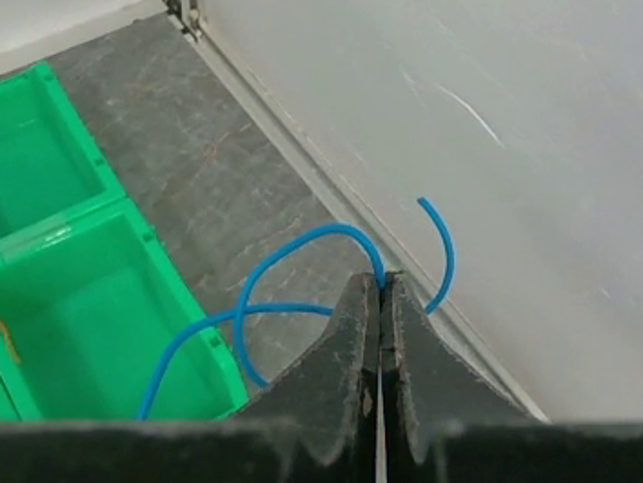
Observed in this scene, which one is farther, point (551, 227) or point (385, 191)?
point (385, 191)

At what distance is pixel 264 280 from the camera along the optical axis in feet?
1.890

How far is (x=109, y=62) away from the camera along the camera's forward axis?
0.667 metres

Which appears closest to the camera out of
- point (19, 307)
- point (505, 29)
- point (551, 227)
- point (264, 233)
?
point (505, 29)

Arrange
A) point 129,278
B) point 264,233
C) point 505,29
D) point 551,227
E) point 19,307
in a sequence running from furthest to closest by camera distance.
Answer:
point 264,233 > point 129,278 > point 19,307 > point 551,227 > point 505,29

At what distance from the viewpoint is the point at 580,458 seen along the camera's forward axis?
33 millimetres

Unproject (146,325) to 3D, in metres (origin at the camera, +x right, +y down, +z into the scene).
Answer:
(-0.129, 0.062, 0.545)

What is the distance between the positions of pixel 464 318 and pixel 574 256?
0.165 metres

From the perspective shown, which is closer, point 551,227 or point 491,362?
point 551,227

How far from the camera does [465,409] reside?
0.268 ft

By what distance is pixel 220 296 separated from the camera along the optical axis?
0.566 meters

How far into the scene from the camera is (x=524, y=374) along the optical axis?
57.7 centimetres

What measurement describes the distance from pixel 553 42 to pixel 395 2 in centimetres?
13.6

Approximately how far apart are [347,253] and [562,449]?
56.3 centimetres

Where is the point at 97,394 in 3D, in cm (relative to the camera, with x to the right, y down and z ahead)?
(-15.5, 10.7, 51.8)

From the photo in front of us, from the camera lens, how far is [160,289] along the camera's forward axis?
510mm

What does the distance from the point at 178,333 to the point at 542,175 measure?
26.7 cm

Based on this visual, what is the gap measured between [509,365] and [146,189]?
0.336 meters

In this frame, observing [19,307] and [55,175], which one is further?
[55,175]

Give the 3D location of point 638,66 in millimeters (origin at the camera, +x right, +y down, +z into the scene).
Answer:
(160, -88, 341)

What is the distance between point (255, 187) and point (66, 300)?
0.572 feet

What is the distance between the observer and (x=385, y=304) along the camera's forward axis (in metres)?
0.133

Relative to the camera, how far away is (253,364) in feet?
1.775
